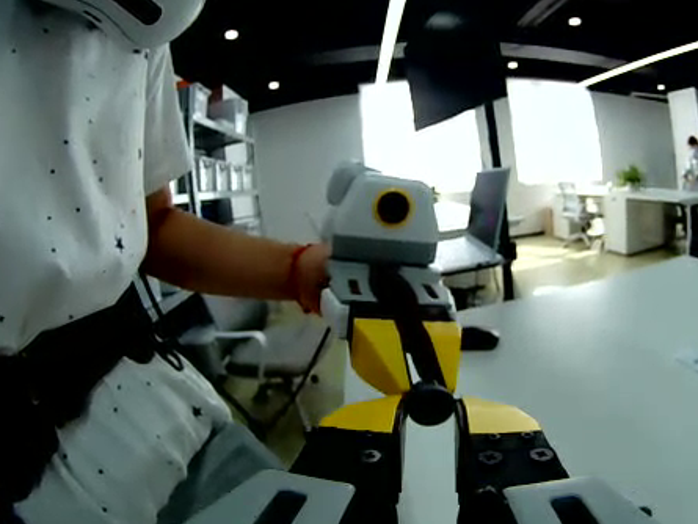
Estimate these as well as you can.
Q: Need depth of the spot at (582, 306) from the camera.
[A] 311 millimetres
[B] 452 millimetres
[C] 658 millimetres
A: C
Q: Measure how much further back the spot at (490, 228) is relative to the spot at (656, 302).
[A] 610 millimetres
[B] 198 millimetres
[C] 347 millimetres
A: C
Q: Which is at less depth: the spot at (394, 33) or the spot at (529, 149)?
[A] the spot at (394, 33)
[B] the spot at (529, 149)
A: A
Q: Please identify which of the spot at (436, 325) and the spot at (645, 286) is nearest the camera.
[A] the spot at (645, 286)
[B] the spot at (436, 325)
A: B
Q: What is the direct line distance between the spot at (394, 33) and the spot at (490, 228)?
[A] 2837 millimetres
[B] 1441 millimetres
A: A
